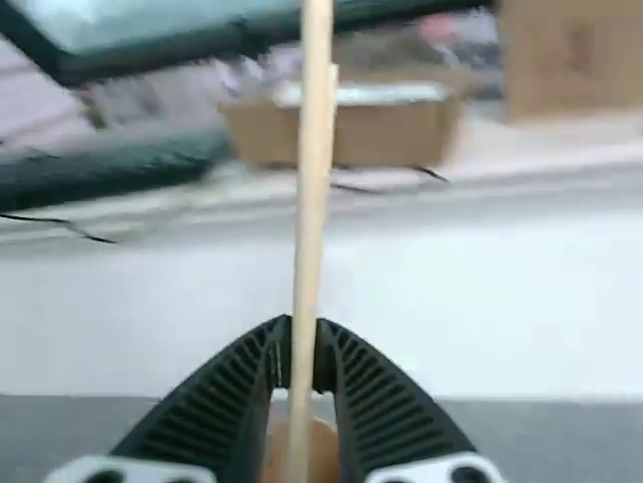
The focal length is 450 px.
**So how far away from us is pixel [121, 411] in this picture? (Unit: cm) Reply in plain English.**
The camera is 56.2 centimeters from pixel [121, 411].

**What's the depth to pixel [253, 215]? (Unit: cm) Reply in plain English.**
Somewhere near 42.7 centimeters.

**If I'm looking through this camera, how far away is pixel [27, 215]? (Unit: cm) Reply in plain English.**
Looks like 45.8 centimeters.

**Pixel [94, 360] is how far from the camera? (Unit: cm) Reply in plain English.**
Approximately 56.6 centimeters.

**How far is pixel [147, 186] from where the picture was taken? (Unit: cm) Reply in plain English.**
Estimated at 42.7 centimeters.

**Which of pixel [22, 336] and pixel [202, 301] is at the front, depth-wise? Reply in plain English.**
Pixel [202, 301] sits closer.

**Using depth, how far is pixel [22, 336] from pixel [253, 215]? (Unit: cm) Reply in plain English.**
About 37.4 centimeters, straight-line.

